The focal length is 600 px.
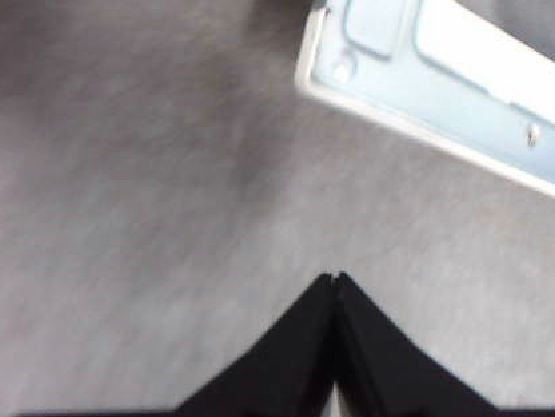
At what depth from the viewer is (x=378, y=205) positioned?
21.4 centimetres

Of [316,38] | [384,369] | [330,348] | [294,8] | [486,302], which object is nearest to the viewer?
[384,369]

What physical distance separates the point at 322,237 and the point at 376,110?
2.47 inches

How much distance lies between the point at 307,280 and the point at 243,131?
5.4cm

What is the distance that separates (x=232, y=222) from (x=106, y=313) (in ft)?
0.141

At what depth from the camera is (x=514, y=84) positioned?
17.8cm

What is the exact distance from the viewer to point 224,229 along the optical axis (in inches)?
7.29

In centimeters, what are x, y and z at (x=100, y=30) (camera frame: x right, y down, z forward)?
(-4.6, -4.7, 16.1)

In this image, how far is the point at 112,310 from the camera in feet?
0.563

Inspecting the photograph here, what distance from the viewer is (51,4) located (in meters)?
0.154

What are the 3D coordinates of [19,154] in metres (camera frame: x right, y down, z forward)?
(-0.063, -0.014, 0.155)

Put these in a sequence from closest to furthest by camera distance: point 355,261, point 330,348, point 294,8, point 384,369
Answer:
point 384,369, point 330,348, point 294,8, point 355,261

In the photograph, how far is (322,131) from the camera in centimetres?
19.8

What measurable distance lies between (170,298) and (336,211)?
0.062 meters

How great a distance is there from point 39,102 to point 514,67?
0.133m

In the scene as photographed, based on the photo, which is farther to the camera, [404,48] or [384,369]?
[404,48]

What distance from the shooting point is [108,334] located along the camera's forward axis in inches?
6.78

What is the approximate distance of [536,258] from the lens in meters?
0.264

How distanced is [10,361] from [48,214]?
0.123 feet

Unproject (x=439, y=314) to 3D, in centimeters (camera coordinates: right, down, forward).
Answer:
(6.4, 4.2, 23.6)

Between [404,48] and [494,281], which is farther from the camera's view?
[494,281]

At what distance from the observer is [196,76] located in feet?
0.573

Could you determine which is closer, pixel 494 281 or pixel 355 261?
pixel 355 261
